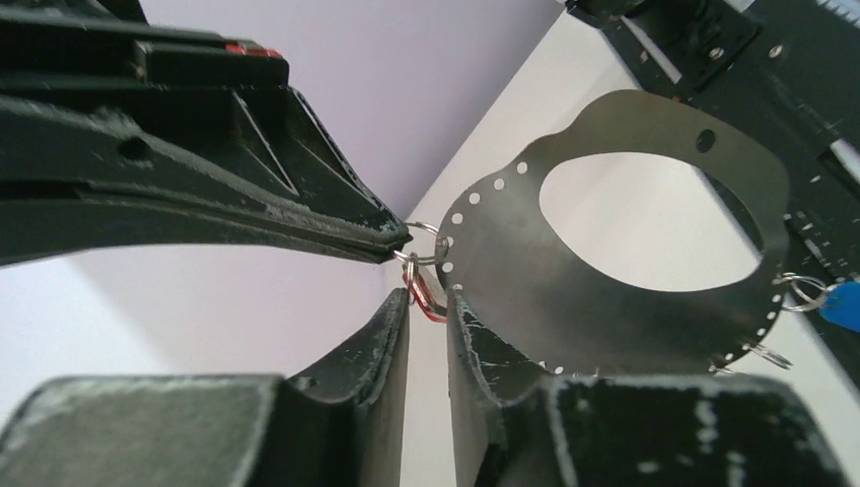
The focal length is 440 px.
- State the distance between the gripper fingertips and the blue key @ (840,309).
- ~33.0 cm.
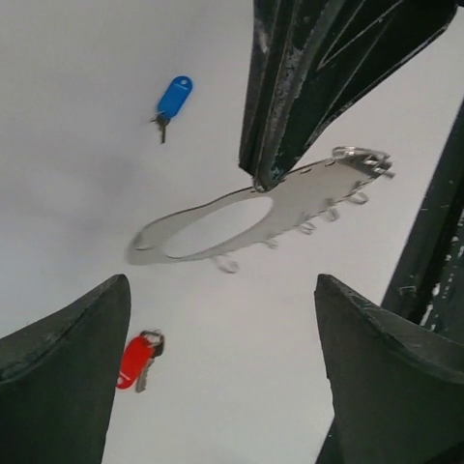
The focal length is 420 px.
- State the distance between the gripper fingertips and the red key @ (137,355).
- ~24.2 cm.
